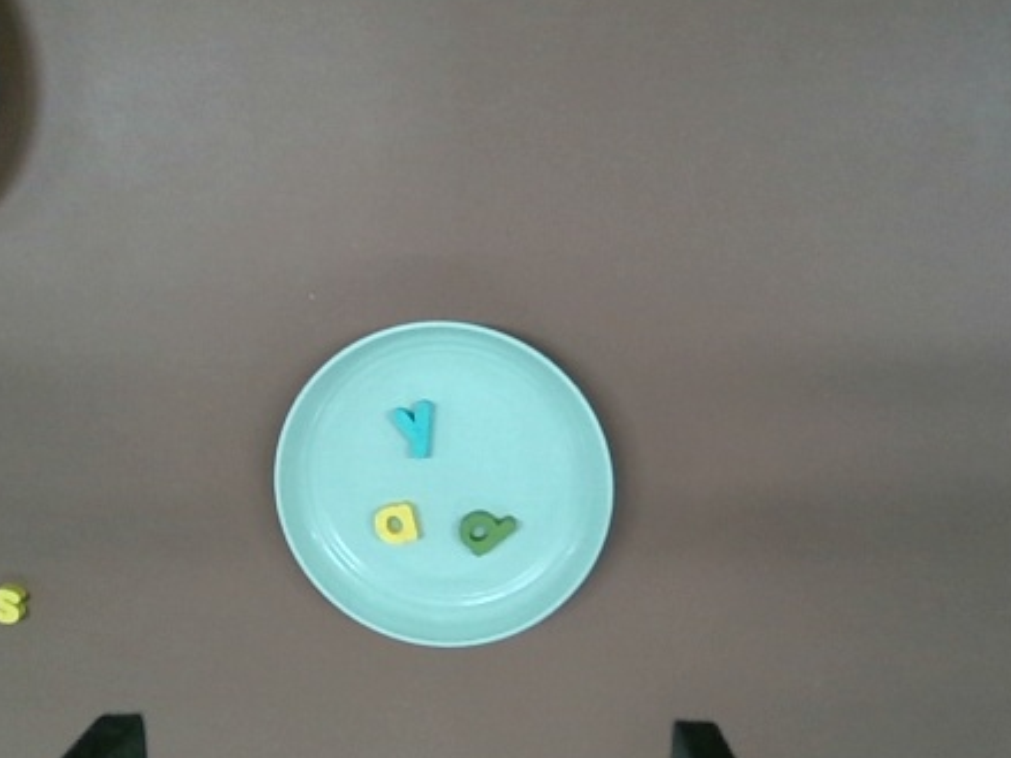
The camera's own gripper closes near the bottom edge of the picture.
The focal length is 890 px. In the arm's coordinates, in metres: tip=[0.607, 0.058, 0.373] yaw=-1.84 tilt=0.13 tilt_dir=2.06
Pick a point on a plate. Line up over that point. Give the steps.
Plate: pixel (441, 459)
Going straight down, the gripper lands at: (510, 389)
Gap right in the image ≈ -0.042 m
Gap up in the image ≈ -0.044 m
Image right, in the arm's axes = (cos(yaw), sin(yaw)) = (cos(-1.84), sin(-1.84)) = (-0.266, -0.964)
Image up, in the arm's axes = (-sin(yaw), cos(yaw)) = (0.964, -0.266)
Move = gap right × image right + gap up × image up = -0.042 × (-0.266, -0.964) + (-0.044) × (0.964, -0.266) = (-0.031, 0.052) m
Goal = tip + move = (0.607, 0.058) + (-0.031, 0.052) = (0.576, 0.110) m
Distance to move = √((-0.031)² + 0.052²) = 0.061 m
Lined up before moving (within 0.02 m)? 0.061 ≥ 0.02, so no
